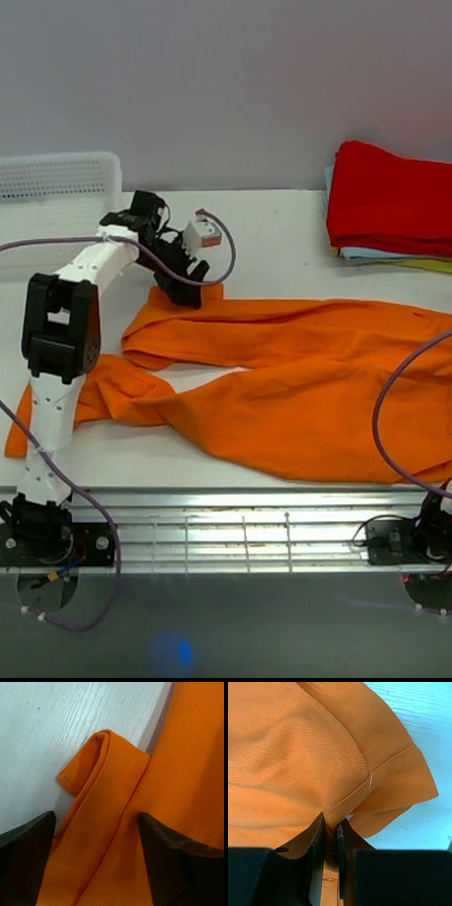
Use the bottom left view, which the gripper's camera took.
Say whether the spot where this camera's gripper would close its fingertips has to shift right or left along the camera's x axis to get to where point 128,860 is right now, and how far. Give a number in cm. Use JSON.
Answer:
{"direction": "right", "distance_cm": 2.5}

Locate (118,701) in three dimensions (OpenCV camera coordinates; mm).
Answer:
(5, -73, 144)

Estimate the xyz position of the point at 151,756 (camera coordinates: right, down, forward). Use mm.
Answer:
(31, -29, 146)

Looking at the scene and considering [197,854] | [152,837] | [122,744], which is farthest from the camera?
[122,744]

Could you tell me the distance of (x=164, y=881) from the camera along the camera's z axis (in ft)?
0.287

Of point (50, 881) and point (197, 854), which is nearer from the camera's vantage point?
point (197, 854)

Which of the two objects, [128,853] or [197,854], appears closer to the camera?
[197,854]

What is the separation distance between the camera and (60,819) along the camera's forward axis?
148 mm

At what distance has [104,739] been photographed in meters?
0.129

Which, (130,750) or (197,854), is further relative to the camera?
(130,750)

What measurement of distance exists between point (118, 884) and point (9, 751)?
131 millimetres

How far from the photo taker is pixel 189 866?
6.2 centimetres

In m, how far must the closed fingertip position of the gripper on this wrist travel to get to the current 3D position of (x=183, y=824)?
0.070

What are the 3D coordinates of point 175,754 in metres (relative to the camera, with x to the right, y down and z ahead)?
(0.049, -0.030, 0.146)

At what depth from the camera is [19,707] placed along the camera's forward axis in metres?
0.128

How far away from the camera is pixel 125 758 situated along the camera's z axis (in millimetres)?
133

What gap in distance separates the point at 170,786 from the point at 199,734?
0.156ft

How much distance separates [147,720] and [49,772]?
90 millimetres

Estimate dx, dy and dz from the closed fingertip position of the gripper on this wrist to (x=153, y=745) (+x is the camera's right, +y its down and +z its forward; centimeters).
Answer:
(4.8, -5.9, 0.7)

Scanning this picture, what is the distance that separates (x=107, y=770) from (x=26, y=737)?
65 mm

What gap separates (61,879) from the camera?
0.137 m

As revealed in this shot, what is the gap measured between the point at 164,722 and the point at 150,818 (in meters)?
0.078

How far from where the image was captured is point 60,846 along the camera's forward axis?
0.133 m

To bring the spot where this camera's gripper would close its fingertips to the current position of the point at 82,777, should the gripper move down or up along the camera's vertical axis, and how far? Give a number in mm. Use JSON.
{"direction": "up", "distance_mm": 31}

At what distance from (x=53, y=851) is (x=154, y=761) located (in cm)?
10.3

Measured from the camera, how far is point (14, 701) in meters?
0.127

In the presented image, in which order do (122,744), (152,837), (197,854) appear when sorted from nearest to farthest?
(197,854), (152,837), (122,744)
